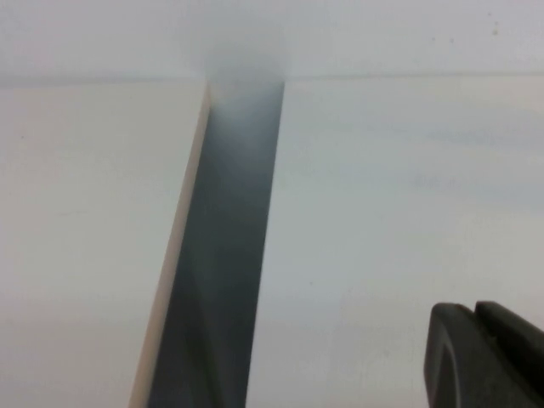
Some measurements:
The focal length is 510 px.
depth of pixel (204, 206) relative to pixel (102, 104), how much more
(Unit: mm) ~154 millimeters
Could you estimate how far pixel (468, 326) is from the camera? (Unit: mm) ~97 millimeters
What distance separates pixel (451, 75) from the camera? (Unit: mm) ~570 millimeters
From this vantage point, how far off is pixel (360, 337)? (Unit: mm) ~302 millimeters
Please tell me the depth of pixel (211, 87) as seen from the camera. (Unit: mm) ~628 millimeters
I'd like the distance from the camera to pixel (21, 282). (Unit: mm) ~366 millimeters
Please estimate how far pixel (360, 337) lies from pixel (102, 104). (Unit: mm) ~422 millimeters
